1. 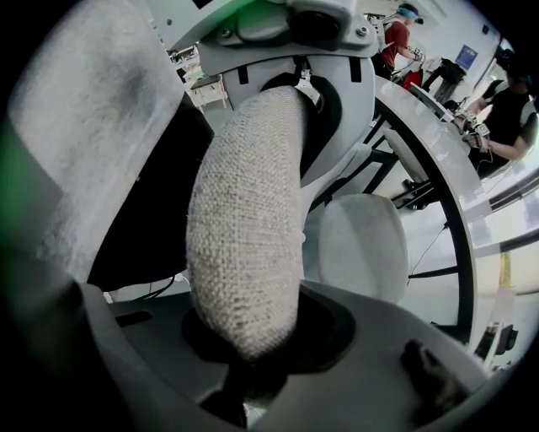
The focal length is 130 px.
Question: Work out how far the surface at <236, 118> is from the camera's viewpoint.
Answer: 2.7in.

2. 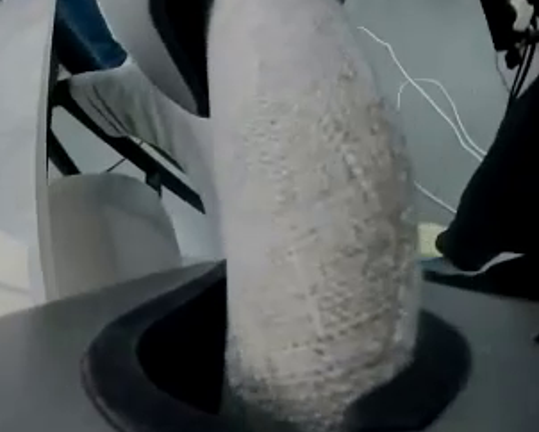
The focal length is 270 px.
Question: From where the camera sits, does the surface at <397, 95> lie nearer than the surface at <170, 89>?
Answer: no

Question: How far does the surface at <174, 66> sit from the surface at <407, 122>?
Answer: Just about 44.0in.

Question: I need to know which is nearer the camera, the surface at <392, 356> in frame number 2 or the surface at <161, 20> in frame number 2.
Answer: The surface at <392, 356> in frame number 2.

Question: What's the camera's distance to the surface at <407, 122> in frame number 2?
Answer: I'd estimate 39.0in.

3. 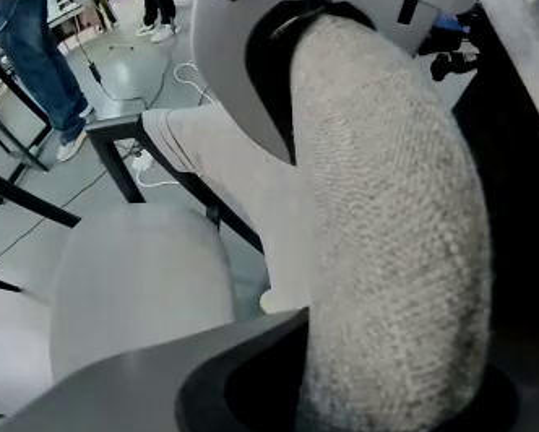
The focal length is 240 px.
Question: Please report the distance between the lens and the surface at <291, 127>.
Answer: Close to 4.5in.

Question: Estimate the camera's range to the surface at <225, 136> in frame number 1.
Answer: About 2.6in from the camera.

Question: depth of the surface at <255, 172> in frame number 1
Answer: 2.6in from the camera.

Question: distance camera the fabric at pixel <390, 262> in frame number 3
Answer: The fabric at pixel <390, 262> in frame number 3 sits about 2.2in away.

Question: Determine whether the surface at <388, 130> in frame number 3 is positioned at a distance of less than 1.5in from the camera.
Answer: no

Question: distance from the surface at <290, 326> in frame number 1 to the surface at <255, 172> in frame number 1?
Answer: Best guess: 3.6in.

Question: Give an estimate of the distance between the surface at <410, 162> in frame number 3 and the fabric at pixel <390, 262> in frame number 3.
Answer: Roughly 1.1in.

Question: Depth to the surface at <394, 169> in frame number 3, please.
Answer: The surface at <394, 169> in frame number 3 sits about 2.2in away.

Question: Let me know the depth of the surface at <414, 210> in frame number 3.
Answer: It's 2.1in away.

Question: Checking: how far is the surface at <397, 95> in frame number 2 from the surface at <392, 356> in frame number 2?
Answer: Straight line: 48.6in.

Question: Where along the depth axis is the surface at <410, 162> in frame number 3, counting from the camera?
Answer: Estimated at 2.1in.

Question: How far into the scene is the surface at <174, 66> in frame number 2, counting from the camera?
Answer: 4.4in or so.

